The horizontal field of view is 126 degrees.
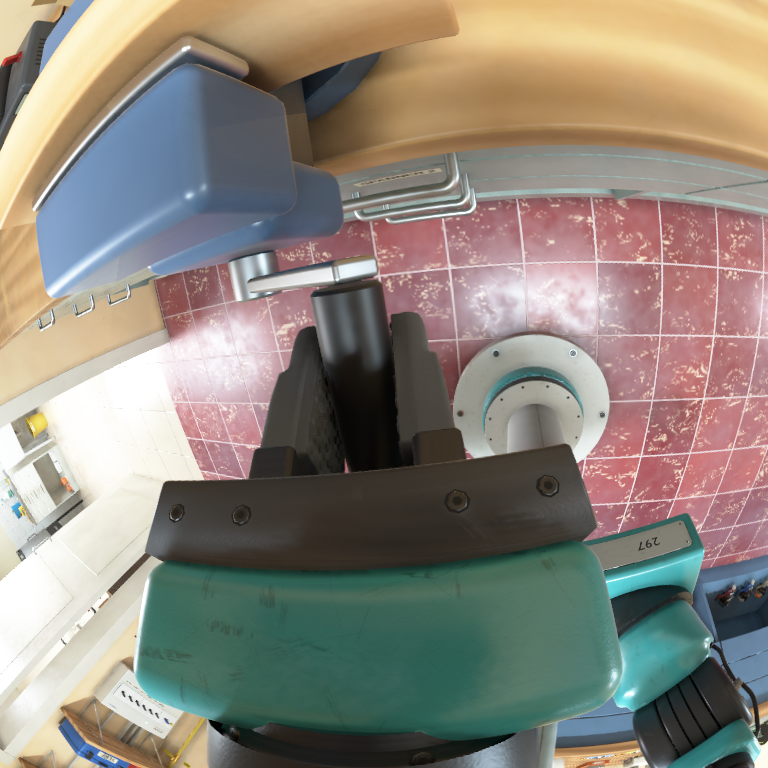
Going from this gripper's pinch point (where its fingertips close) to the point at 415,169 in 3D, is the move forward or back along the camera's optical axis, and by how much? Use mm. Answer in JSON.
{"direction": "forward", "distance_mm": 186}

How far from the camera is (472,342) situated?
1100 mm

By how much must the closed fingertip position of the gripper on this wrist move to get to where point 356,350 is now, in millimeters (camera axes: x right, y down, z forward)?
(-1, 0, -34)

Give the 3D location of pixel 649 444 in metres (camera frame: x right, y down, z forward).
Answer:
(0.976, 0.222, 1.017)

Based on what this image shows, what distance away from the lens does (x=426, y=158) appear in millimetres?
276

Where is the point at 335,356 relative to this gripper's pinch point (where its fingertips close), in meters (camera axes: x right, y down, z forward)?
(-0.007, 0.002, -0.032)

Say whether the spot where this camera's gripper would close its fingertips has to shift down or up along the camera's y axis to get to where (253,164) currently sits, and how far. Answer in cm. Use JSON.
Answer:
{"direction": "up", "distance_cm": 4.5}

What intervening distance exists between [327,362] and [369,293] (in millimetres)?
24

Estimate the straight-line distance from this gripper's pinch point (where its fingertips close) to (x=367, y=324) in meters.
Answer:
0.036

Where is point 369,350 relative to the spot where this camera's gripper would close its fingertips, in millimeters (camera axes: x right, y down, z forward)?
(2, 0, -33)

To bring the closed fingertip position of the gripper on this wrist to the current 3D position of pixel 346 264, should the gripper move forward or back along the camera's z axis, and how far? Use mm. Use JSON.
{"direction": "back", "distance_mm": 41}

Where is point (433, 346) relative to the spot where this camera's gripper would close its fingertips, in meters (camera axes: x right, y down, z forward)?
(0.170, -0.115, 1.016)

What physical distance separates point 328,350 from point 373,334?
0.014m

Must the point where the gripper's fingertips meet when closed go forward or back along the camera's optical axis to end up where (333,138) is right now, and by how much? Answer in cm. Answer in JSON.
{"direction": "forward", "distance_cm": 4.1}

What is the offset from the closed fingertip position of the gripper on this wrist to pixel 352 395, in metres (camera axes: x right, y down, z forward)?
(-0.003, 0.013, -0.029)

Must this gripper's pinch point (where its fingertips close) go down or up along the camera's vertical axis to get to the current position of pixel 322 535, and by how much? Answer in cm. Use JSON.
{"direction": "down", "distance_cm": 3.8}

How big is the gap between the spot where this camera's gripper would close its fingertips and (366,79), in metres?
0.170

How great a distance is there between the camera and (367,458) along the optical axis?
4.32 inches

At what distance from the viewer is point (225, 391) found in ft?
5.049

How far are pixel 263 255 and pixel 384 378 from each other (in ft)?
0.284
